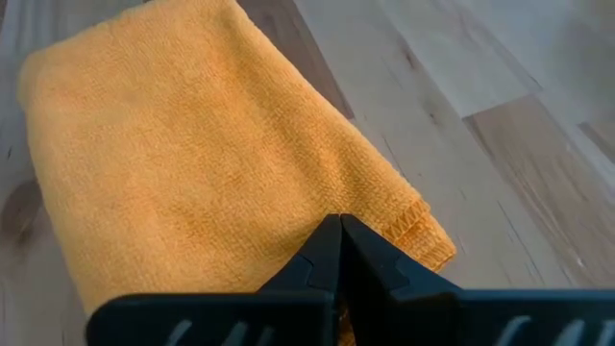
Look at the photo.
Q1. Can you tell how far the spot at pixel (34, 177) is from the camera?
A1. approx. 0.142m

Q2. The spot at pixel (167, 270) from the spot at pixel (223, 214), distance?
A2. approx. 0.027m

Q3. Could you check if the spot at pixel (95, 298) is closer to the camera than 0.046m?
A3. nope

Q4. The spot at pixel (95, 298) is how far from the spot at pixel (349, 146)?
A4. approx. 0.103m

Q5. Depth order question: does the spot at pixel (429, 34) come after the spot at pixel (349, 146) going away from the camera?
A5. yep

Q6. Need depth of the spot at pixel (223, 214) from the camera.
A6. approx. 0.118m

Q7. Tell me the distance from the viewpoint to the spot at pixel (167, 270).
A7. approx. 0.109m

